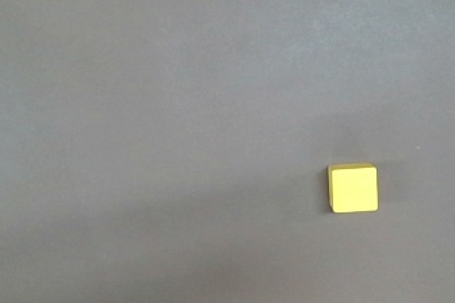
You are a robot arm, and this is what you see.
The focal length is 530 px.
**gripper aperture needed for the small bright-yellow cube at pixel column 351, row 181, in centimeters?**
5

